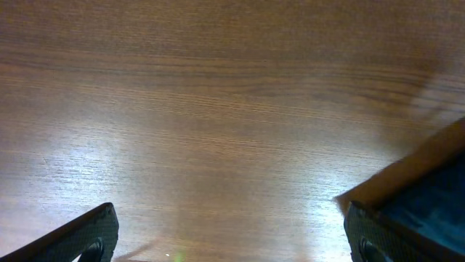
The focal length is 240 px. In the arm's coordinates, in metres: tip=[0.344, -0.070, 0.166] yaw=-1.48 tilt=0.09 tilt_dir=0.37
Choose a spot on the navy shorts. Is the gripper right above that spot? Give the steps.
Navy shorts: at (436, 193)
Spot straight below the gripper: (236, 103)
Offset right in the image ≈ 0.245 m
Offset up in the image ≈ -0.105 m
Image right, in the arm's axes = (cos(yaw), sin(yaw)) = (cos(-1.48), sin(-1.48)) = (0.091, -0.996)
Image up, in the arm's axes = (-sin(yaw), cos(yaw)) = (0.996, 0.091)
Move = offset right × image right + offset up × image up = 0.245 × (0.091, -0.996) + (-0.105) × (0.996, 0.091) = (-0.082, -0.254) m
Target = tip + move = (0.344, -0.070) + (-0.082, -0.254) = (0.262, -0.324) m
Length of the move = √((-0.082)² + (-0.254)²) = 0.267 m
Lined up (within 0.02 m)? 0.267 ≥ 0.02, so no
